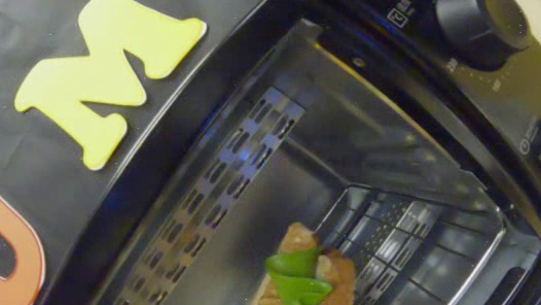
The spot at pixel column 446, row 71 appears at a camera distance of 9.5 cm.
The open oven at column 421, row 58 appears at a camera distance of 9.4 cm.
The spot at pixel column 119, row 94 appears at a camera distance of 54.6 cm.
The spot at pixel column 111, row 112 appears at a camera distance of 54.1 cm.
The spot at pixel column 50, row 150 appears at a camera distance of 51.2 cm.
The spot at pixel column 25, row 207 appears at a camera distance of 48.8 cm.
